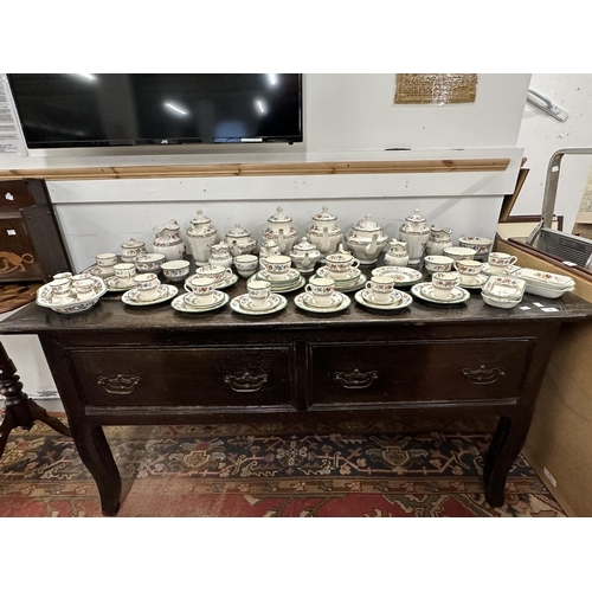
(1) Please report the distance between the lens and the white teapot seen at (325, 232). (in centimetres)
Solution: 146.2 cm
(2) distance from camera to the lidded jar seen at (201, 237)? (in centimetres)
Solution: 147.0 cm
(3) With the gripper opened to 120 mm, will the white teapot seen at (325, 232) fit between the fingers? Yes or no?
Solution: no
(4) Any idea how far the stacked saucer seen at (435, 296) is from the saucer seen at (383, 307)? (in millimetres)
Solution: 172 mm
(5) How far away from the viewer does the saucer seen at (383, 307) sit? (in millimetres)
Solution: 1155 mm
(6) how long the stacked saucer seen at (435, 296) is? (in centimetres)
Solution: 17.4 cm
